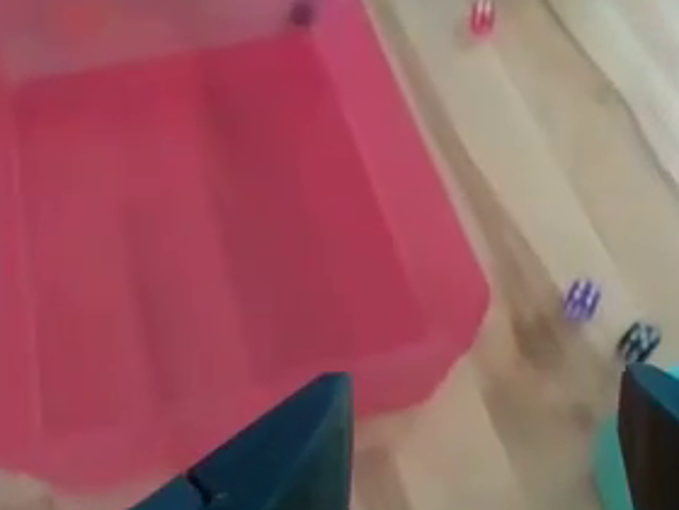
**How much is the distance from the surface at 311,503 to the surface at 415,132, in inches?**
10.5in

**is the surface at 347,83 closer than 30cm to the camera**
No

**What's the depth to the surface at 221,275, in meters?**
0.369m

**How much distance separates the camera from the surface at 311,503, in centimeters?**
8.1cm

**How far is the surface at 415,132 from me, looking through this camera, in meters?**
0.334m

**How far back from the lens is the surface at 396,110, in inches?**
14.1in

